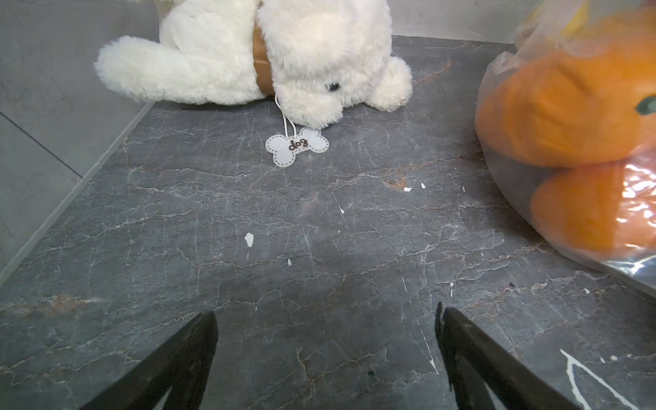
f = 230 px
Input: Move the end effector until it points at the bag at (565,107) — how far in each direction, sideways and vertical (cm)?
Output: right 12.2 cm, then up 7.3 cm
Input: What's the z-distance of the bag from the camera (cm)?
Output: 11.7 cm
